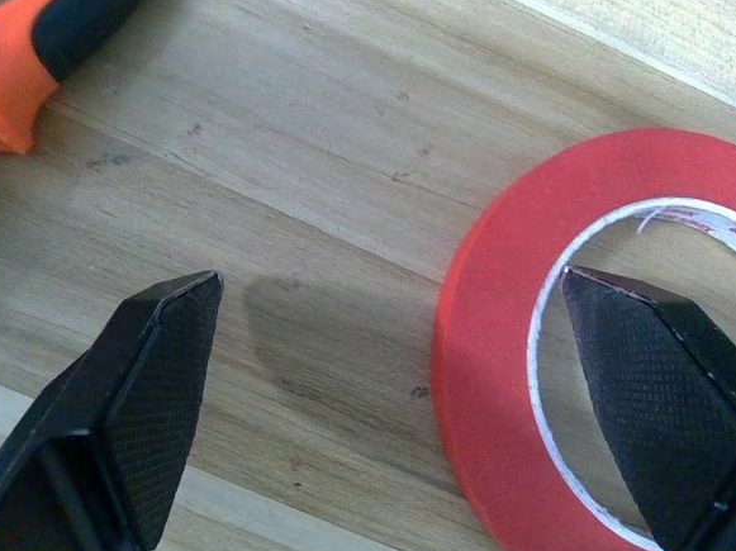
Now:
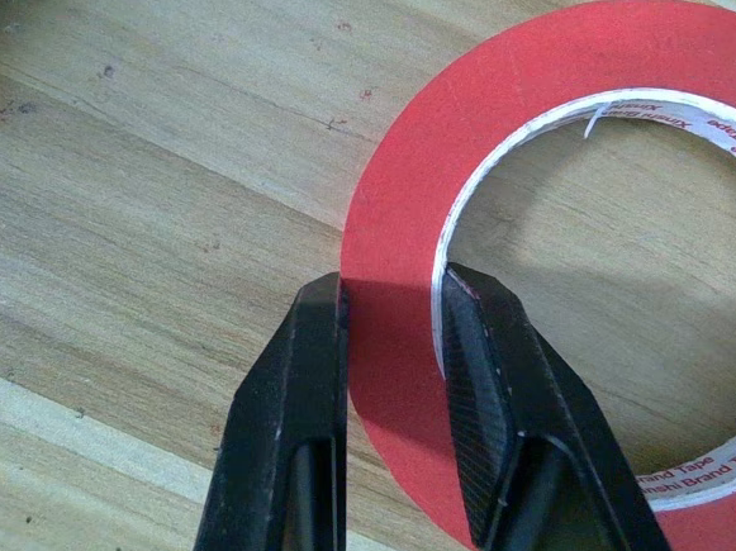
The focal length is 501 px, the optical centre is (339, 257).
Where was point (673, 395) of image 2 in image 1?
hidden
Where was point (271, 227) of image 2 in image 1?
[346, 267]
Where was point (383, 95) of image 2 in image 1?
[438, 153]
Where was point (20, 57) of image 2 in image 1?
[119, 115]
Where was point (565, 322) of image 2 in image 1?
hidden
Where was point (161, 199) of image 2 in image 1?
[244, 242]
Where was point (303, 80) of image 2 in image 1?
[369, 139]
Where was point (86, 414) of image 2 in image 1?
hidden
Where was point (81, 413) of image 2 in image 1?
hidden
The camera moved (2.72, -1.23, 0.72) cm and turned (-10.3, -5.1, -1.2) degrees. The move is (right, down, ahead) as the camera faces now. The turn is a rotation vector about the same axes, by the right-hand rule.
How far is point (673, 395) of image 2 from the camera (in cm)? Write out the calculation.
Match in image 1: hidden, so can't triangulate
Depth by eye ≈ 11.2 cm
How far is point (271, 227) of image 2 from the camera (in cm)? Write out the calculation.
Match in image 1: (346, 267)
Lens distortion: small
Corrected for the turn = (346, 267) rotated by (10.3, 5.1, 1.2) degrees = (392, 177)
Parallax in x = 392 − 271 = 121 px
Pixels from centre = 392 − 339 = 53 px
Depth = (focal length × move right − pixels from centre × move ahead) / parallax = (501 × 2.72 − 53 × 0.72) / 121 = (1362.72 − 38.16) / 121 = 1324.56 / 121 = 10.9 cm
